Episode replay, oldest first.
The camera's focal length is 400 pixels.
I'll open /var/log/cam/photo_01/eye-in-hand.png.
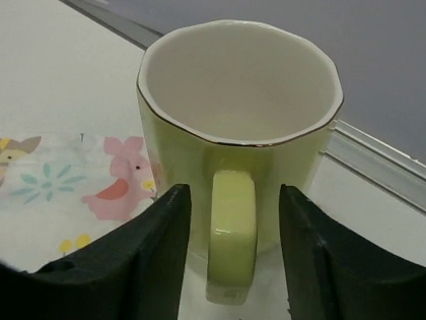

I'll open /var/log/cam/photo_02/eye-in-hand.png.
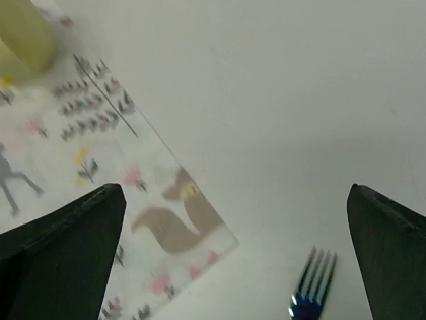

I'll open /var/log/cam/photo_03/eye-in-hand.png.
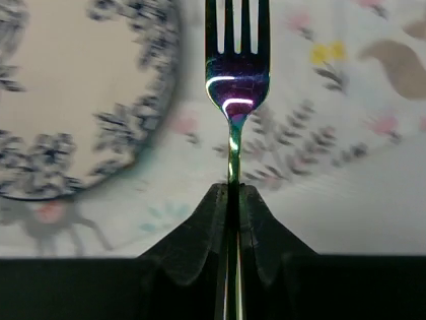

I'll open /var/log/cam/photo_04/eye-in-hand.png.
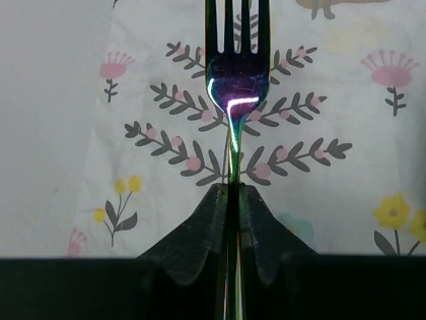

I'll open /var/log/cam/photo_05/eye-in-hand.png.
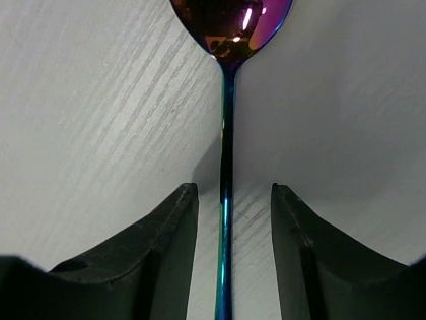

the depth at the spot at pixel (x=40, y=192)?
16.7 centimetres
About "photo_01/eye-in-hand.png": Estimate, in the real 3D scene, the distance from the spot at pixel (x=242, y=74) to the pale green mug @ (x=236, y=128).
2.7 centimetres
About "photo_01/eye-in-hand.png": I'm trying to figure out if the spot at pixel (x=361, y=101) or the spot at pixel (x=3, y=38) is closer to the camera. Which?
The spot at pixel (x=361, y=101)
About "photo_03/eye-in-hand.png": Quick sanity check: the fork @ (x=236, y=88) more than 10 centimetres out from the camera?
Yes
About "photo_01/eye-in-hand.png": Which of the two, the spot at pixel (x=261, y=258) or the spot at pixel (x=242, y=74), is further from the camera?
The spot at pixel (x=261, y=258)
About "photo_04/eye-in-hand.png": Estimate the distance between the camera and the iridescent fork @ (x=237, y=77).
13.8 centimetres
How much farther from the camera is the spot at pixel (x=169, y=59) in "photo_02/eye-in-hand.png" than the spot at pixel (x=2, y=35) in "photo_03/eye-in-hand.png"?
6.0 centimetres
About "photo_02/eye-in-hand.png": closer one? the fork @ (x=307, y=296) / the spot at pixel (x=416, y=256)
The spot at pixel (x=416, y=256)
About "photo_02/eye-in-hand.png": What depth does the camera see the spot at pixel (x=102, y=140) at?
36.0 centimetres
